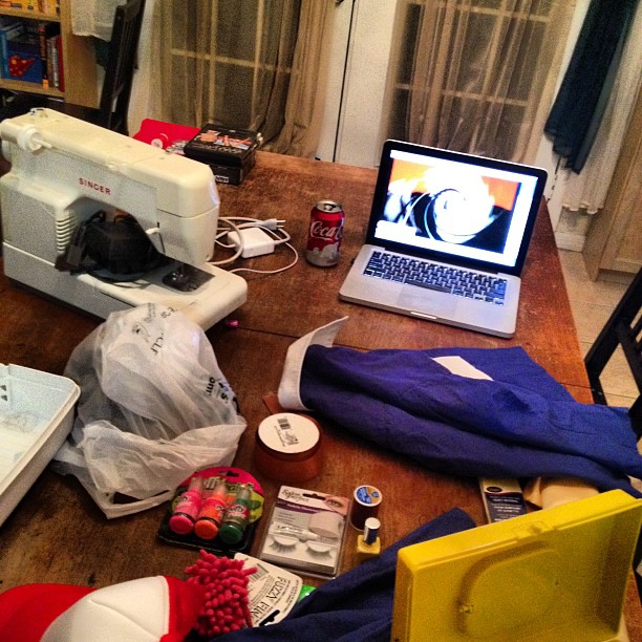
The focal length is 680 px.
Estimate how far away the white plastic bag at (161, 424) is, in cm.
94.9
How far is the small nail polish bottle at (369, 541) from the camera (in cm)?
85.4
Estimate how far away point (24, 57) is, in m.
3.221
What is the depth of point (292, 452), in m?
0.969
